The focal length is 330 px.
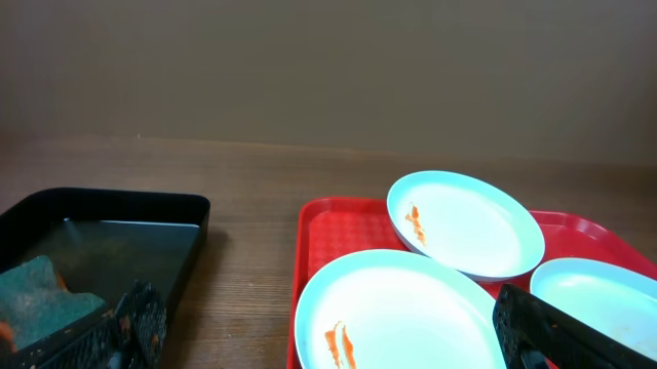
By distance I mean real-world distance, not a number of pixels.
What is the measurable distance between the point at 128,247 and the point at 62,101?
1.189 feet

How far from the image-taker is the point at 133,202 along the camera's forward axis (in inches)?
14.33

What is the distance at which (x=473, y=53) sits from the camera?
0.561 metres

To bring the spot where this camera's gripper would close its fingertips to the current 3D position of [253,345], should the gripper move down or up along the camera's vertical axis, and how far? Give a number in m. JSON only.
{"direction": "down", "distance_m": 0.094}

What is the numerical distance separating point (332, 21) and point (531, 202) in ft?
1.374

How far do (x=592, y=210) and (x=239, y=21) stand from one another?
2.026ft

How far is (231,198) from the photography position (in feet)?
1.459

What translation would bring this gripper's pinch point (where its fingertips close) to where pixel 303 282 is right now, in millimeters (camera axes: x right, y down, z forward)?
(-24, 59, 225)

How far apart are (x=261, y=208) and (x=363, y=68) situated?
0.971 feet

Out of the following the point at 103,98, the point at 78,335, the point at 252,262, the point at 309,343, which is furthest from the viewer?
the point at 103,98

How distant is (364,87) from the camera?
22.57 inches

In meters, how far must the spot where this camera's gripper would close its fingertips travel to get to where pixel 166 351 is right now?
0.222

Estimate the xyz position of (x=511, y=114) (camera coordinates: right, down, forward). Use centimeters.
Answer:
(34.4, -13.6, 62.7)

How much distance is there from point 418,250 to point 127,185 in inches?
15.11

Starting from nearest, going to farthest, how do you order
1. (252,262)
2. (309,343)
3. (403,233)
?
(309,343) → (252,262) → (403,233)

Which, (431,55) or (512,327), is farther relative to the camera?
(431,55)

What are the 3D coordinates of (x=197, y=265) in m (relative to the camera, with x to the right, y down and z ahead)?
(-0.133, 0.081, 0.333)

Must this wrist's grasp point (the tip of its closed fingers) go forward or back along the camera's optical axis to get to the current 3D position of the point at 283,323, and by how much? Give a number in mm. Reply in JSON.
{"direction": "forward", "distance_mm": 190}

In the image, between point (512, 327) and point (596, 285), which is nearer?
point (512, 327)

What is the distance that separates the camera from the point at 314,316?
0.286 meters

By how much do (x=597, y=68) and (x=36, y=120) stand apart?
0.978 m

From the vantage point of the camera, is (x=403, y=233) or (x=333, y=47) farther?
(x=333, y=47)

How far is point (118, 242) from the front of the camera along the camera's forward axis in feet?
1.134

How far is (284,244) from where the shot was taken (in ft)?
1.230

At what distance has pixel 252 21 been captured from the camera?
0.503 m

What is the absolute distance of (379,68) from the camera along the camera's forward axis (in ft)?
1.829

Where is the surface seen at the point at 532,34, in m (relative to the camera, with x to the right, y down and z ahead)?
(0.339, -0.254, 0.553)
